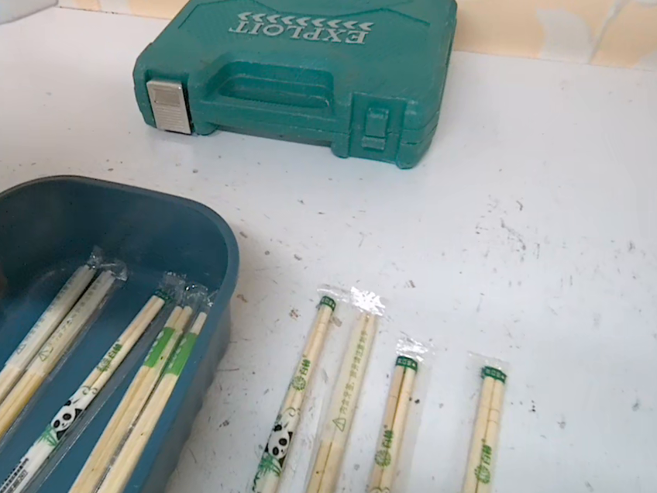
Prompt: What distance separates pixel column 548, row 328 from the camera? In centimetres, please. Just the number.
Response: 32.6

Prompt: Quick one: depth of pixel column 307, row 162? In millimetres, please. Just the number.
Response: 422

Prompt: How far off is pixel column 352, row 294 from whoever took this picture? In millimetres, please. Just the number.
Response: 335

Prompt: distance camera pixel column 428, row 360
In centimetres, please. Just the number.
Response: 30.6

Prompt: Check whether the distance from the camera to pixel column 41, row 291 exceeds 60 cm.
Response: No.

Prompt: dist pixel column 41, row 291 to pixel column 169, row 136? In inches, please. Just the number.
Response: 7.1

